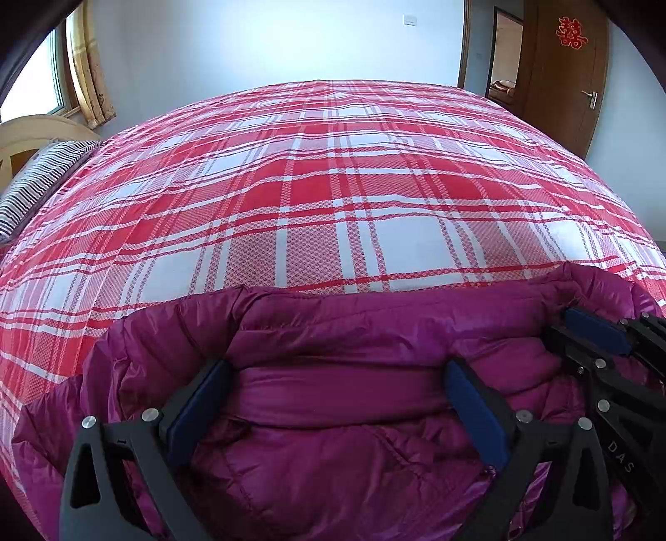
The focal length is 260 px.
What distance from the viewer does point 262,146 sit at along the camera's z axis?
0.252m

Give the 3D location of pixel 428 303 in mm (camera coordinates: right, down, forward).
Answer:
(39, 7, 104)

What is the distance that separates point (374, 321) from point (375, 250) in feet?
0.188

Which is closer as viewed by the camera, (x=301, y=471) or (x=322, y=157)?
(x=301, y=471)

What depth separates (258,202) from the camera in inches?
6.98

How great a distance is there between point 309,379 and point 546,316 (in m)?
0.122

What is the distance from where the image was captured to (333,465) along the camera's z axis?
0.071m

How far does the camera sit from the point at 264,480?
67mm

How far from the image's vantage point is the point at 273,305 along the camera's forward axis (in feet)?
0.329

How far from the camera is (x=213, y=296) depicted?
0.341ft

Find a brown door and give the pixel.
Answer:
(566, 75)

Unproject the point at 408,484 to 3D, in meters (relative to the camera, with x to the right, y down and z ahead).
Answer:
(0.025, 0.070, 0.067)

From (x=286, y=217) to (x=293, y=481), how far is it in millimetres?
149

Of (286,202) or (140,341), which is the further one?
(286,202)

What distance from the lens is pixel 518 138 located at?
1.087 feet

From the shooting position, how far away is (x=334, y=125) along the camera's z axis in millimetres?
288

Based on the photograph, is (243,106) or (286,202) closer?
(286,202)

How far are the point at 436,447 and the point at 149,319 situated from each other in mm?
135

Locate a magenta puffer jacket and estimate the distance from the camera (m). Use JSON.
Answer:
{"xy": [333, 333], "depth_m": 0.096}
